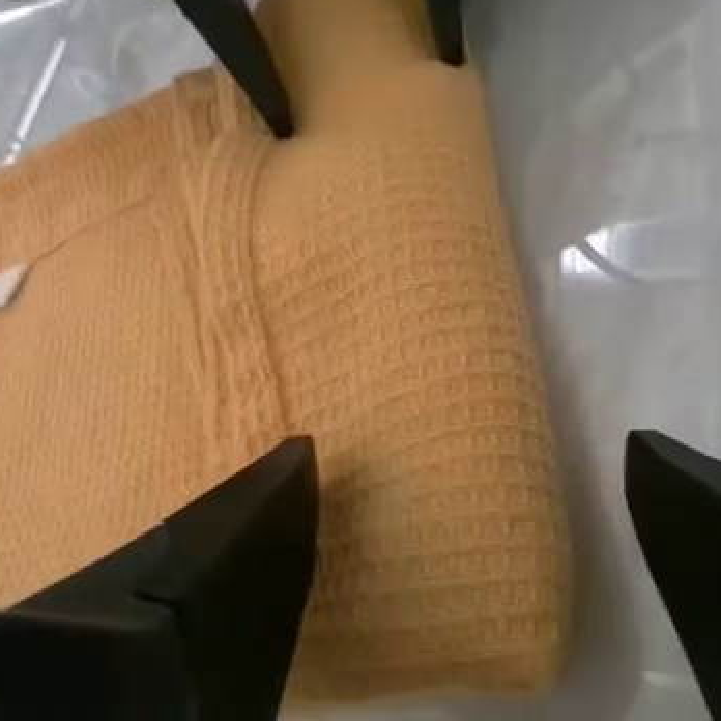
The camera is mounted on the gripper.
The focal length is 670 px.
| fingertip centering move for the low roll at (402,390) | left: 0.4 inches, up: 0.3 inches |
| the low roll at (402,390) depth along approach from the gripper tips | 0.7 inches |
